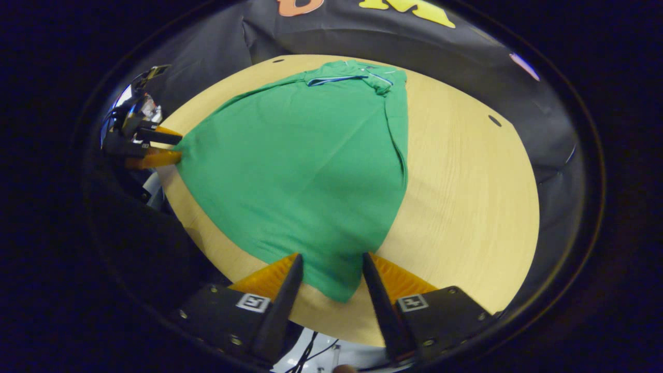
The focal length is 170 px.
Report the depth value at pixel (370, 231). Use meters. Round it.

0.14 meters

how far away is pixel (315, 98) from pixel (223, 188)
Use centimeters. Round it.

22 centimeters

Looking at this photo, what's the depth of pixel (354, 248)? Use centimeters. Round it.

14 centimeters

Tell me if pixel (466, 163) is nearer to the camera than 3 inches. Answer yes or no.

no

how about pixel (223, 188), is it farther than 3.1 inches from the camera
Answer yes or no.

yes

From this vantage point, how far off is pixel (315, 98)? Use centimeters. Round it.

24 centimeters

